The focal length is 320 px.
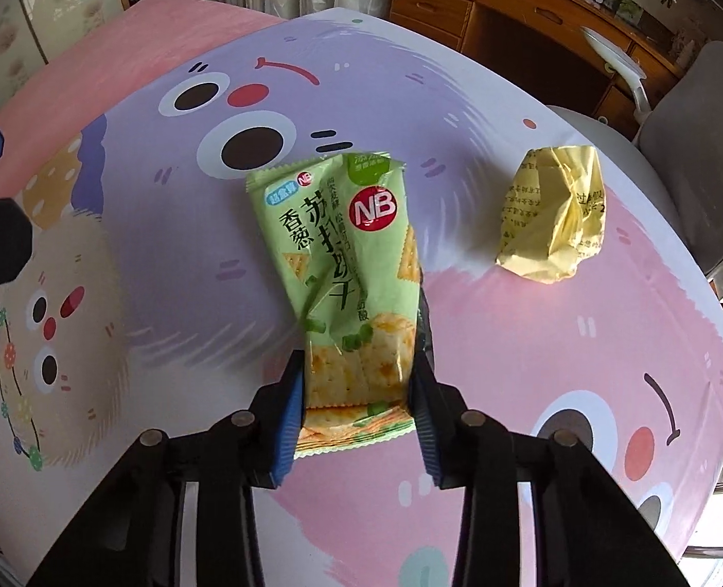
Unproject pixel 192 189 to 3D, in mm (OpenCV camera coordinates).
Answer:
(-109, -66, 177)

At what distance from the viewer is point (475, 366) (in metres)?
0.150

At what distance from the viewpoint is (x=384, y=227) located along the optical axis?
11.6cm

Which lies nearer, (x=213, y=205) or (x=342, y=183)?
(x=342, y=183)

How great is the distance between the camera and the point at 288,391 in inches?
3.67

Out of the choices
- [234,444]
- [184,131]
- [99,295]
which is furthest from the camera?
[184,131]

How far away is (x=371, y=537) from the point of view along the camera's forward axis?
116 millimetres

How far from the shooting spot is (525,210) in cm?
15.1

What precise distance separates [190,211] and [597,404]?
27.6 centimetres

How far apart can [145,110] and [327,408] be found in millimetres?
307

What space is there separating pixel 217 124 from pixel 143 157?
6.6 centimetres

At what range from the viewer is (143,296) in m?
0.149

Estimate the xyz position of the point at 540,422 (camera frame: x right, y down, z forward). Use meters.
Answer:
(0.095, 0.070, 0.141)

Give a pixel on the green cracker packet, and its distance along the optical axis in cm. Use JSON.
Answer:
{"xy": [347, 279], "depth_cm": 11.8}

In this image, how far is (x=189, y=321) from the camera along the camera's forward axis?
147 millimetres

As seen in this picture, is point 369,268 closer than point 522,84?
Yes

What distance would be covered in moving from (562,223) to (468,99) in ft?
0.561

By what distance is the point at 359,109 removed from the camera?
0.215m
